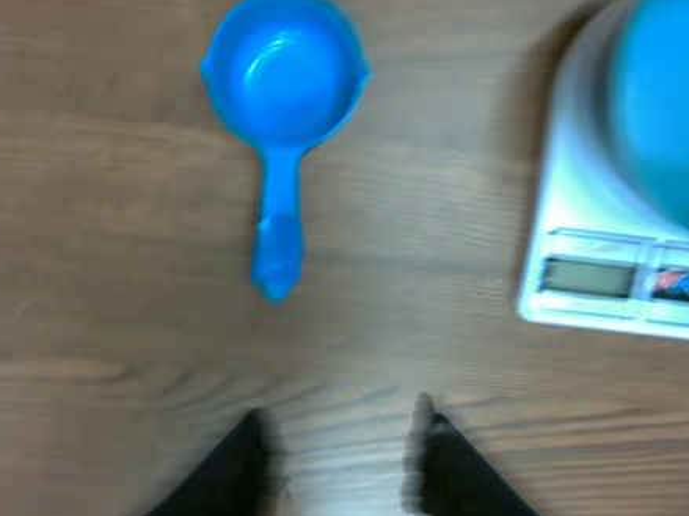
Is the small blue scoop at 283,65 currently to the right of your hand?
A: Yes
B: No
B
gripper needs to line up with the white scale at 625,275 — move left or right?
A: right
B: left
A
If the gripper has to get away from the small blue scoop at 283,65, which way should it move vertically in the image, down or up?
A: down
B: up
A
Tell me whether the small blue scoop at 283,65 needs to go down or up in the image to reach the white scale at 625,275.
A: up
B: down
B
Advancing 0.65 meters: do the gripper fingertips stop short of the small blue scoop at 283,65?
A: No
B: Yes
A
